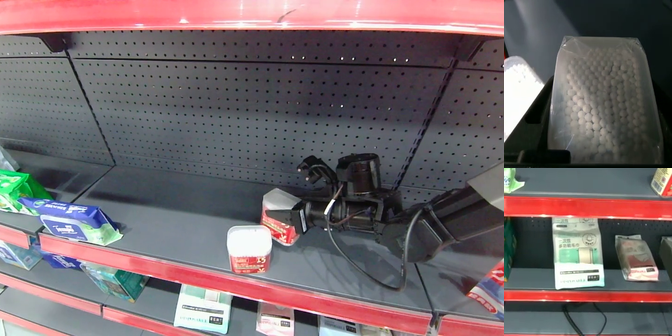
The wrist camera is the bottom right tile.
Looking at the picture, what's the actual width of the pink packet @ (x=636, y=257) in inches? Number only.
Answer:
5.1
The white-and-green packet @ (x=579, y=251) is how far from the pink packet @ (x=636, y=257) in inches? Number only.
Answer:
9.0
